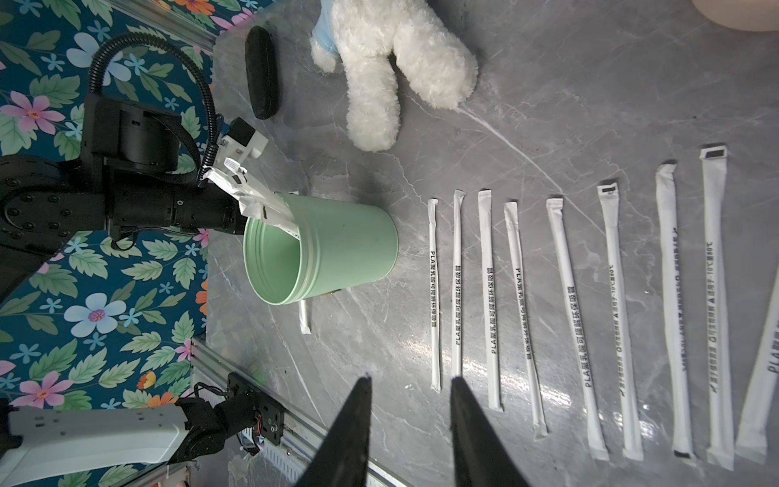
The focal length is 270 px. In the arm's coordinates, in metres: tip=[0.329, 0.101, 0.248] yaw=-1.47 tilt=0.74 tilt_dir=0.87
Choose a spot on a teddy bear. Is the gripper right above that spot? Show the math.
Teddy bear: pixel (361, 29)
Where the gripper would land: (522, 297)
Error right in the image: about -0.142 m
Error up in the image: about 0.271 m
Image right, in the arm's axes = (cos(yaw), sin(yaw)) = (cos(-1.47), sin(-1.47)) = (0.101, -0.995)
Image up, in the arm's axes = (-sin(yaw), cos(yaw)) = (0.995, 0.101)
Move = error right * image right + error up * image up = -0.142 * (0.101, -0.995) + 0.271 * (0.995, 0.101) = (0.255, 0.169) m
Goal = tip + move = (0.329, 0.101) + (0.255, 0.169) = (0.584, 0.270) m
Distance to move = sqrt(0.255^2 + 0.169^2) = 0.306 m
Lined up (within 0.02 m)? 0.306 >= 0.02, so no
